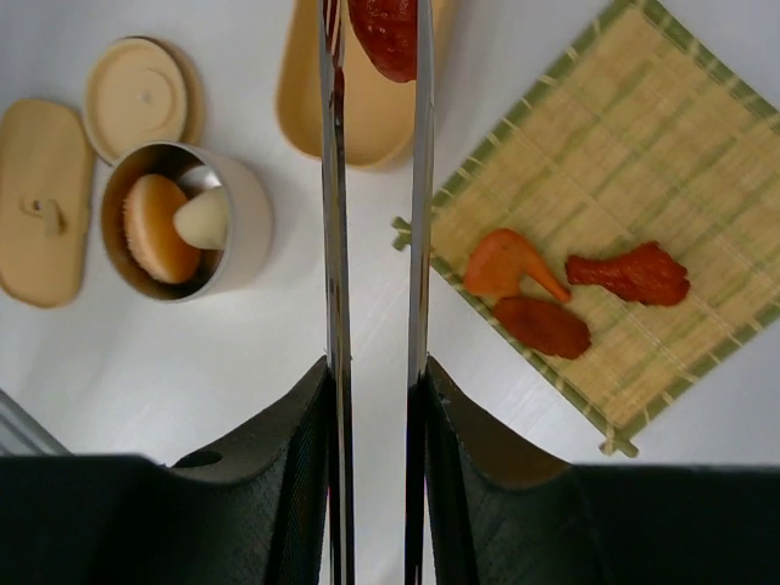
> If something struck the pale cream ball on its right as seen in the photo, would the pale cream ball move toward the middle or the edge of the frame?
the edge
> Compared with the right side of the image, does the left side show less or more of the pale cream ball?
more
